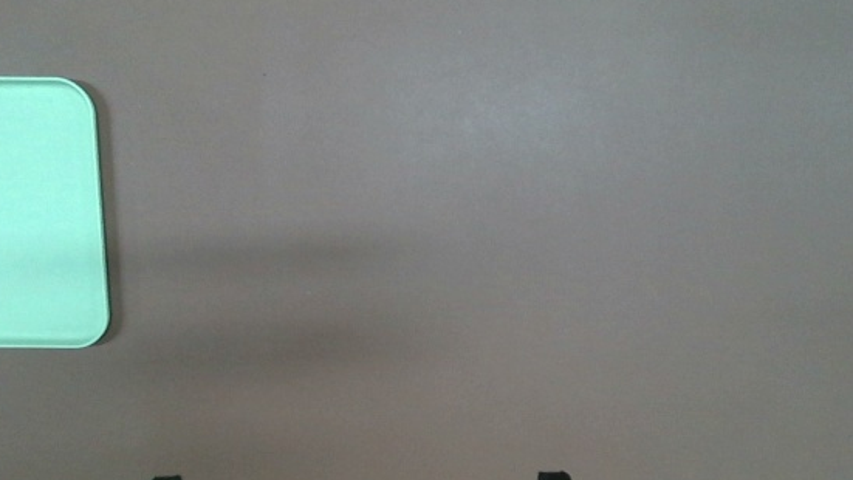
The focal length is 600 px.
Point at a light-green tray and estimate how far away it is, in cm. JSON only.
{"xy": [3, 239], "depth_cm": 59.3}
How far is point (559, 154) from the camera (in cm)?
57.9
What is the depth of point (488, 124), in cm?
57.5
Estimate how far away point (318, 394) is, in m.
0.62
